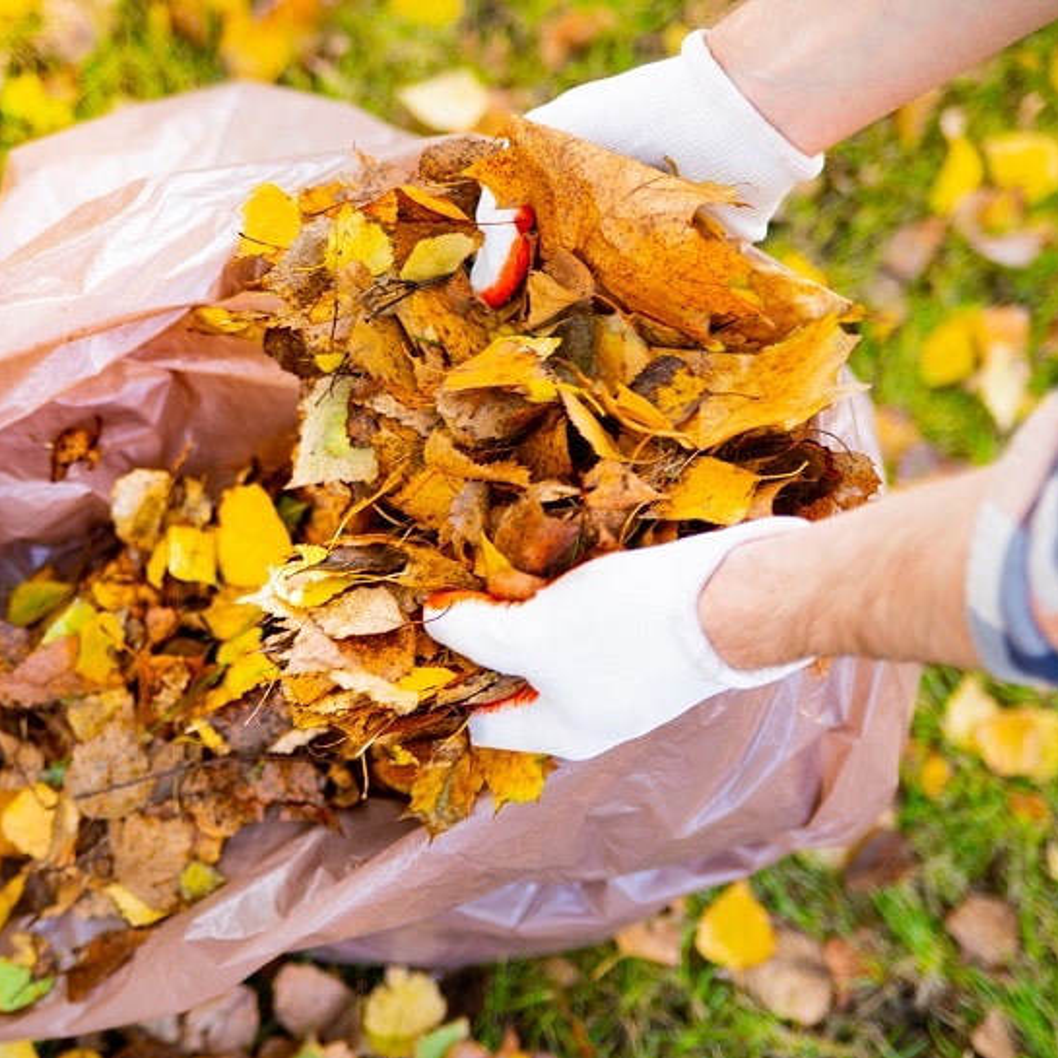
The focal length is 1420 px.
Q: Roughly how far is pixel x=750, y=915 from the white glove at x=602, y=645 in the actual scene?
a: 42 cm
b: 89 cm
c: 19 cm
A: a
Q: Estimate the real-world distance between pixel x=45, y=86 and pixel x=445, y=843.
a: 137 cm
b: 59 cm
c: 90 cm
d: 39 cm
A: b
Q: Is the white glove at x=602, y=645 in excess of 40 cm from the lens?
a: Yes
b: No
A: a
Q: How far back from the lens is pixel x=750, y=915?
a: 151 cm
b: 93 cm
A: b
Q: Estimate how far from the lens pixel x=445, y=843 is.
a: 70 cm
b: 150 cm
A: a
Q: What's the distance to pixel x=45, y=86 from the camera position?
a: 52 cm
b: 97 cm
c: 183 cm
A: b
